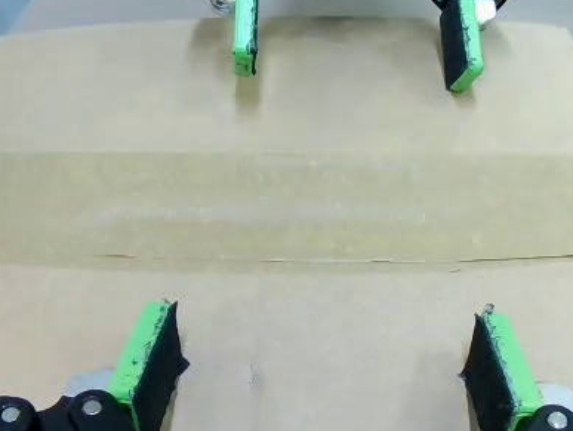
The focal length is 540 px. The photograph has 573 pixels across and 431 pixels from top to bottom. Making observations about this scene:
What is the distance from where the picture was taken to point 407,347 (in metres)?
0.147

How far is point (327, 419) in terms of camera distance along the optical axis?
0.135 m

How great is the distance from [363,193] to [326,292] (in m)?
0.040

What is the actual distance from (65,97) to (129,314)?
4.51 inches

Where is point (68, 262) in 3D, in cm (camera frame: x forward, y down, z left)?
(16.7, 1.6, 7.2)

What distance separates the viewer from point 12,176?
191 millimetres

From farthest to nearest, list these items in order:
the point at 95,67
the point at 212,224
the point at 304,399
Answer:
the point at 95,67 → the point at 212,224 → the point at 304,399

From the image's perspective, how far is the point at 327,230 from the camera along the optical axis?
17.2 cm

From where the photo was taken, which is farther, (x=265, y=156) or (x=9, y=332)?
(x=265, y=156)

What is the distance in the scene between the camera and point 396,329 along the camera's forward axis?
0.493 ft

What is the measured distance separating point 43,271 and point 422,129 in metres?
0.146

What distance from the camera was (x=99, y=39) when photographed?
254mm

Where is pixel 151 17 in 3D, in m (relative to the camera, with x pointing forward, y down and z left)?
(0.449, -0.177, 0.121)

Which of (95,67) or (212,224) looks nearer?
(212,224)

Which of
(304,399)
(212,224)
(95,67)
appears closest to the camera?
(304,399)

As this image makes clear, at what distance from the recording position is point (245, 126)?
20.6 centimetres

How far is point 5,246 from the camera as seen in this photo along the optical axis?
17.1 cm

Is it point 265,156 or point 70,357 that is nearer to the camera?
point 70,357

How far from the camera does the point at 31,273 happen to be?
165 mm

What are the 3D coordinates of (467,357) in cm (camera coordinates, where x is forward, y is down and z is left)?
(14.3, 4.1, -5.1)

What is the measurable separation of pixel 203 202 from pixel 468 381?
0.103 m

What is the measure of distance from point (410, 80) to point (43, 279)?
16.7 centimetres

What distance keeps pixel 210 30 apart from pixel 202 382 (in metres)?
0.180
